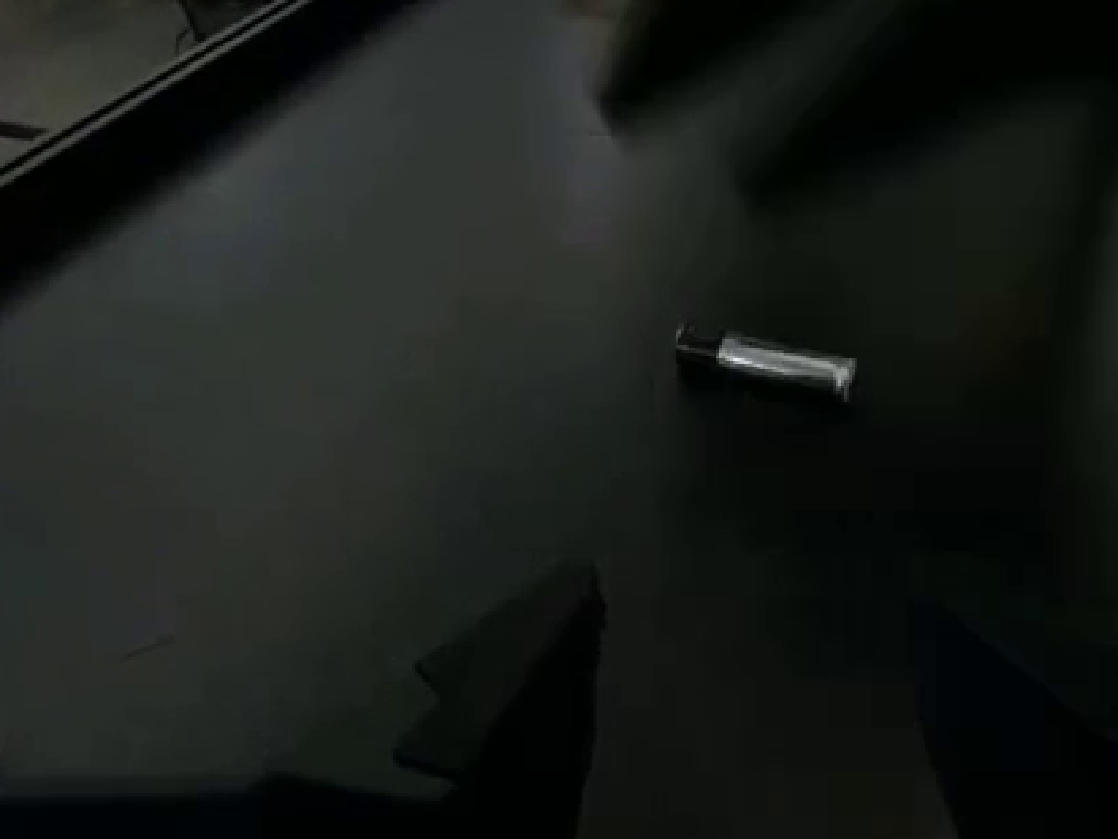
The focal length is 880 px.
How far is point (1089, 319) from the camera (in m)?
0.222
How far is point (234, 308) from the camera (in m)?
0.264
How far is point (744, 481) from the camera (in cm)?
19.6
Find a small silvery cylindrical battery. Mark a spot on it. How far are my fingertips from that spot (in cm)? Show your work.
Where the fingertips would meet: at (741, 596), depth ≈ 11.0 cm
Small silvery cylindrical battery: at (736, 354), depth ≈ 21.6 cm
Forward = object depth - fingertip depth = 21.6 - 11.0 = 10.6 cm
Right of the fingertips ≈ 0.9 cm
Down from the fingertips ≈ -4.1 cm
Total distance = √(forward² + right² + down²) = √(10.6² + 0.9² + (-4.1)²) = 11.4 cm
